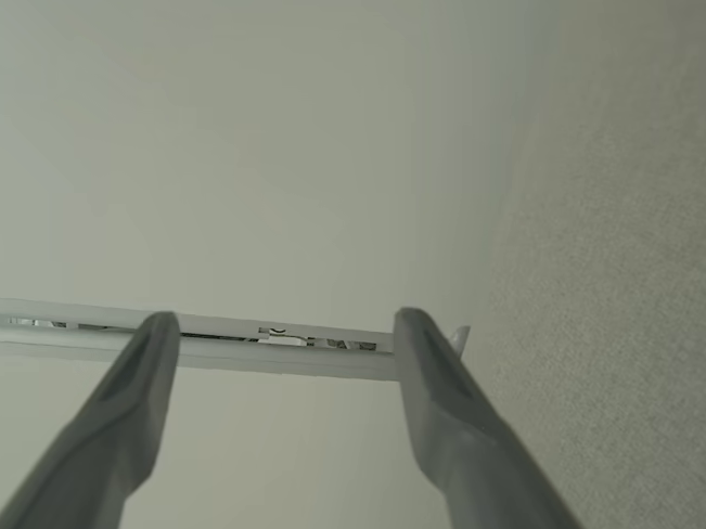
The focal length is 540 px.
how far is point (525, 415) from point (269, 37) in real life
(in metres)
0.449 m

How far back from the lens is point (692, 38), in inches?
8.8 in

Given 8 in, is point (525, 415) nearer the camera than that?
no

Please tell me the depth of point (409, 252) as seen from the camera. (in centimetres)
66.9 cm

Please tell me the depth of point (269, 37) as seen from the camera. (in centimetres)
55.8 cm

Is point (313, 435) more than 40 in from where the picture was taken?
no

